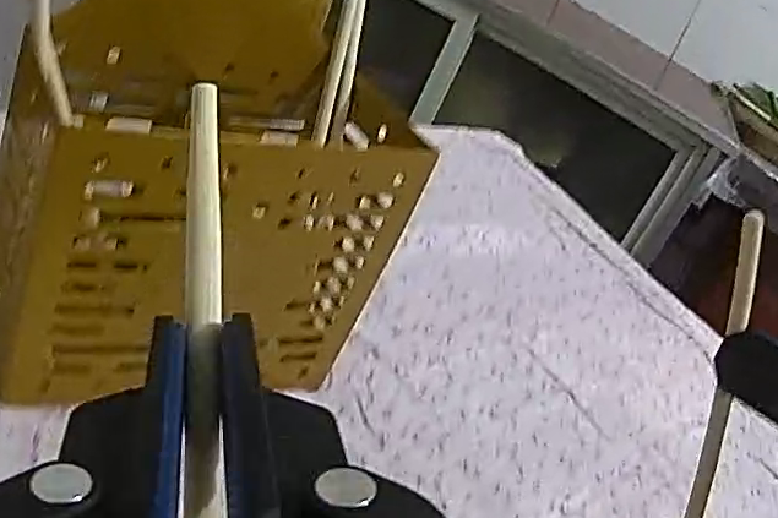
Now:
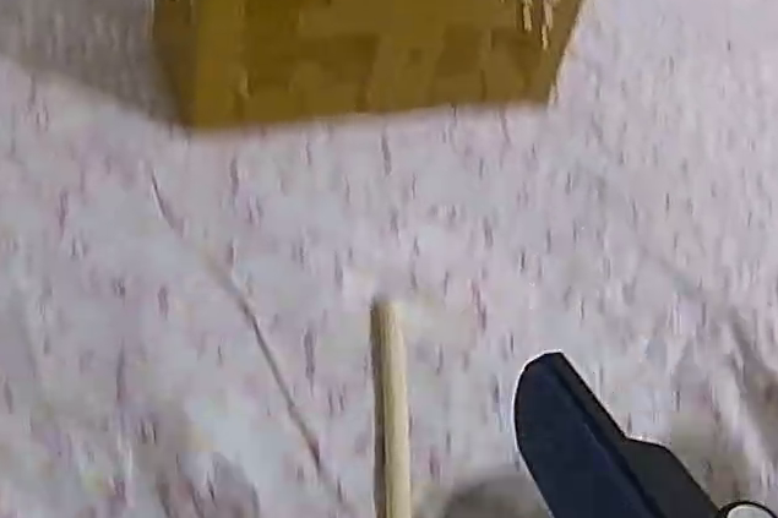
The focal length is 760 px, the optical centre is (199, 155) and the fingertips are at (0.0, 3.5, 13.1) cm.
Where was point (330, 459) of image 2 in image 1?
out of view
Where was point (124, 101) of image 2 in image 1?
out of view
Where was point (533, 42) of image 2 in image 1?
[316, 338]
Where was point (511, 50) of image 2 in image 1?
[293, 350]
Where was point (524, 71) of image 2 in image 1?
[303, 363]
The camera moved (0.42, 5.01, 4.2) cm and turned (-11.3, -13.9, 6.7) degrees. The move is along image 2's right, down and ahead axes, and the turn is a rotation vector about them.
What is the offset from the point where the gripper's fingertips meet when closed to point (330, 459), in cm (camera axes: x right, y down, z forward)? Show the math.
Same point in image 1: out of view, so can't triangulate
Depth by eye ≈ 17.4 cm
Right of the camera ≈ 3.2 cm
Down from the camera ≈ 7.5 cm
Offset = (right, down, depth) - fingertips = (3.2, 7.5, 17.4) - (0.0, 3.5, 13.1) = (3.2, 4.0, 4.3) cm
Would the fingertips close on that exact spot? no
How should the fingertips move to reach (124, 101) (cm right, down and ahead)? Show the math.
Same point in image 1: out of view, so can't triangulate
Depth by eye ≈ 26.9 cm
Right of the camera = (x - centre x) · depth / focal length = (124 - 199) · 26.9 / 760 = -2.7 cm
Down from the camera = (y - centre y) · depth / focal length = (101 - 155) · 26.9 / 760 = -1.9 cm
Offset = (right, down, depth) - fingertips = (-2.7, -1.9, 26.9) - (0.0, 3.5, 13.1) = (-2.7, -5.4, 13.8) cm
Would the fingertips close on that exact spot? no
